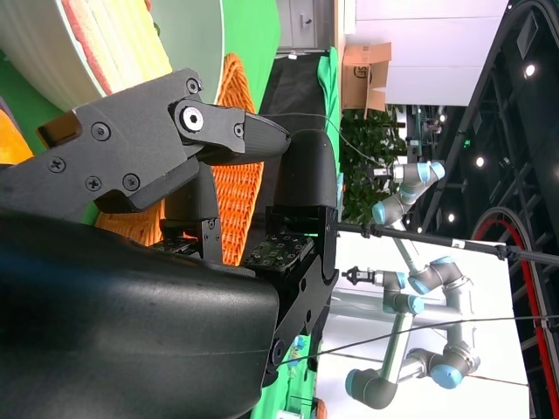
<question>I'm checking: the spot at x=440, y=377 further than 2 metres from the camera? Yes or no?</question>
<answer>no</answer>
